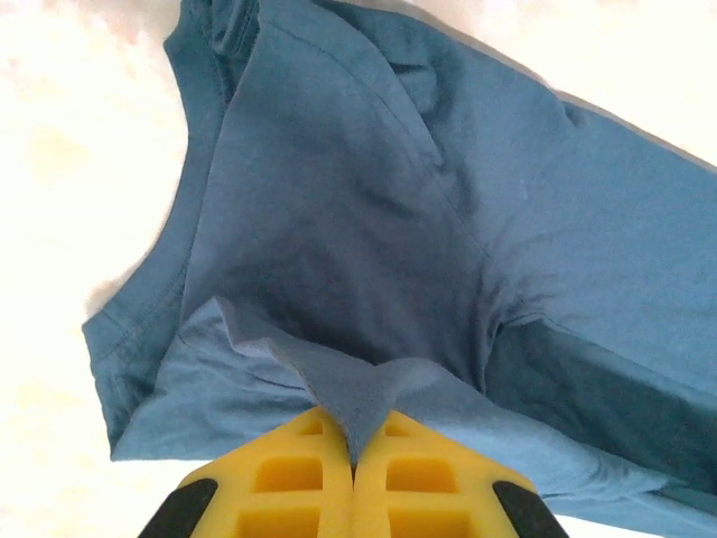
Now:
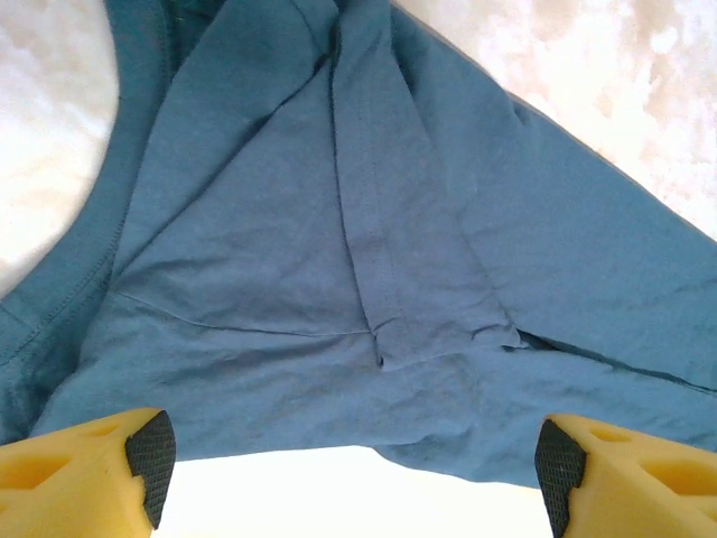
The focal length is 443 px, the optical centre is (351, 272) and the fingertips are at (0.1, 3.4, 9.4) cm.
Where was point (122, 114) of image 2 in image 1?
[191, 151]
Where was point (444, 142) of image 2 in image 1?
[486, 152]
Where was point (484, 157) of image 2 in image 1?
[533, 163]
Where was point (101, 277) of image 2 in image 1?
[177, 288]
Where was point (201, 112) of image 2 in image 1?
[250, 144]
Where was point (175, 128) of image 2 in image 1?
[230, 160]
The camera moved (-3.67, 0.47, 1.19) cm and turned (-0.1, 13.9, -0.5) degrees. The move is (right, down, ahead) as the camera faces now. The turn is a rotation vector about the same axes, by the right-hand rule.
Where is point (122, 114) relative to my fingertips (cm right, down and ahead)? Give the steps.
In image 1: (191, 151)
Lens distortion: small
Without the rotation = (191, 151) rotated by (0.1, -13.9, 0.5) degrees = (56, 132)
Disparity in x = 56 - 122 = -66 px
Pixels from centre = 56 - 351 = -295 px
Depth = (focal length · move right - pixels from centre · move ahead) / disparity = (443 · (-3.67) - (-295) · 1.19) / (-66) = (-1625.81 - (-351.05)) / (-66) = -1274.76 / (-66) = 19.3 cm
Right of the camera = (x - centre x) · depth / focal length = (122 - 351) · 19.3 / 443 = -10.0 cm
Down from the camera = (y - centre y) · depth / focal length = (114 - 272) · 19.3 / 443 = -6.9 cm
Offset = (right, down, depth) - fingertips = (-10.0, -6.9, 19.3) - (0.1, 3.4, 9.4) = (-10.1, -10.3, 9.9) cm
If I closed now, would that point be between the fingertips? no
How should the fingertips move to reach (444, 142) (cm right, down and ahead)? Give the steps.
In image 1: (486, 152)
Lens distortion: small
Without the rotation = (486, 152) rotated by (0.1, -13.9, 0.5) degrees = (376, 157)
Disparity in x = 376 - 444 = -68 px
Pixels from centre = 376 - 351 = 25 px
Depth = (focal length · move right - pixels from centre · move ahead) / disparity = (443 · (-3.67) - 25 · 1.19) / (-68) = (-1625.81 - 29.75) / (-68) = -1655.56 / (-68) = 24.3 cm
Right of the camera = (x - centre x) · depth / focal length = (444 - 351) · 24.3 / 443 = 5.1 cm
Down from the camera = (y - centre y) · depth / focal length = (142 - 272) · 24.3 / 443 = -7.1 cm
Offset = (right, down, depth) - fingertips = (5.1, -7.1, 24.3) - (0.1, 3.4, 9.4) = (5.0, -10.5, 14.9) cm
If I closed now, would that point be between the fingertips? no
